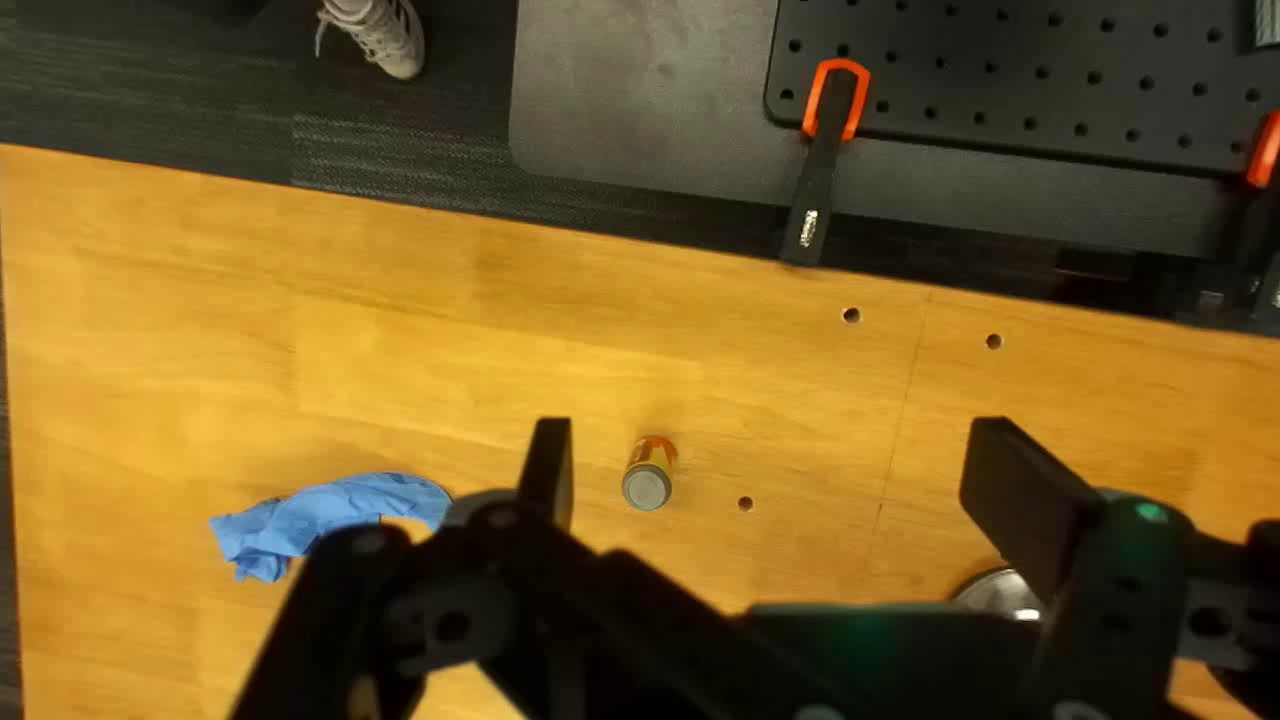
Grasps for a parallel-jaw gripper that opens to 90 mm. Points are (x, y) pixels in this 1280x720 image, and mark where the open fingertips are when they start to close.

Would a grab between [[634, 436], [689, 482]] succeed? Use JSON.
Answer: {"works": true}

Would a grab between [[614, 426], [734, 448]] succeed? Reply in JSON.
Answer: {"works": false, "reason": "slips"}

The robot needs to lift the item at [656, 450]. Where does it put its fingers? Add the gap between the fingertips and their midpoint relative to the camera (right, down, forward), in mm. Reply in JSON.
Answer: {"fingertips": [[615, 452], [691, 486]], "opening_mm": 50, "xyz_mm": [7, 64, 443]}

